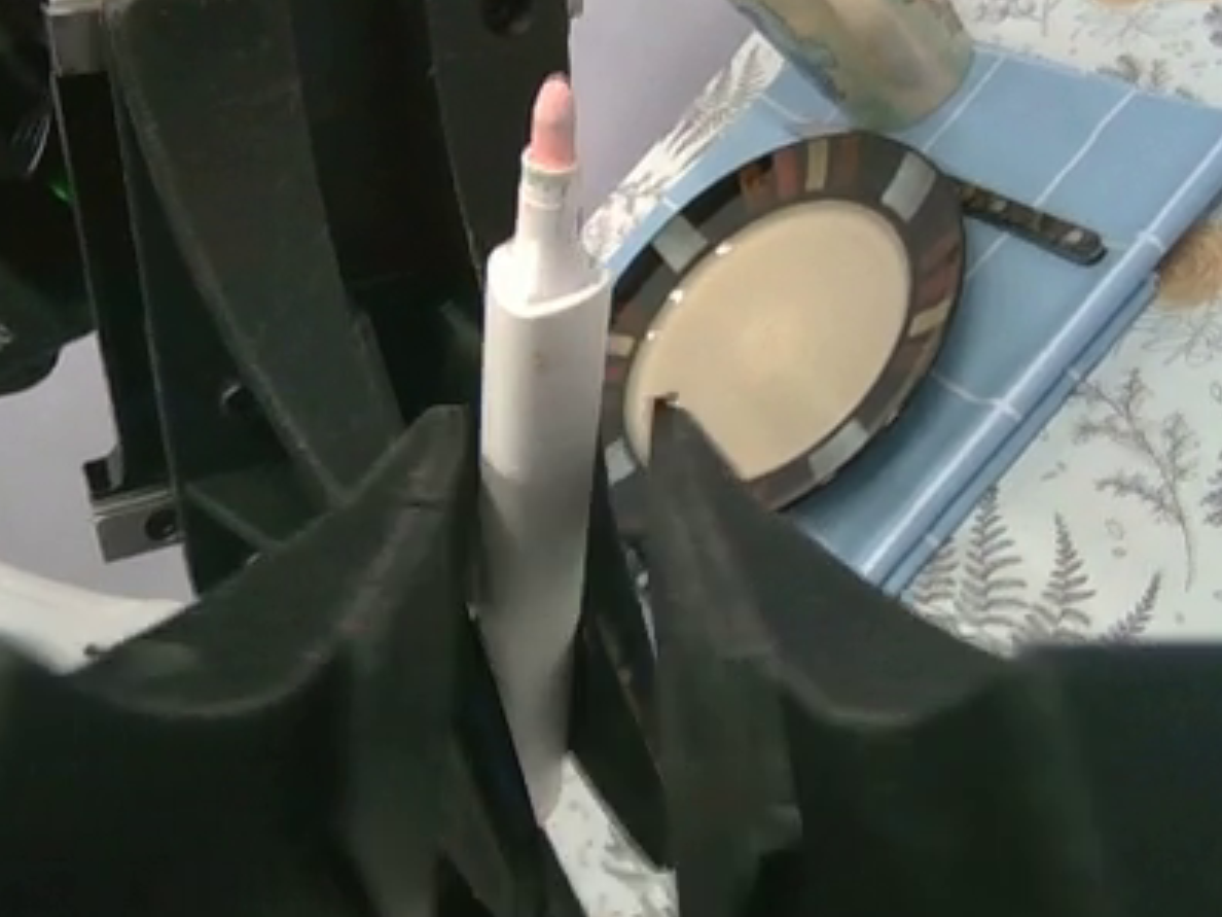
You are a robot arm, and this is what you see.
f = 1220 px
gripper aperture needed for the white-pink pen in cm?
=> 1.2
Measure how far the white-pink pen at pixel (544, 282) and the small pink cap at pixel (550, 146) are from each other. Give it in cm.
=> 1.3
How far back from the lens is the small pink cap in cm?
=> 11.1
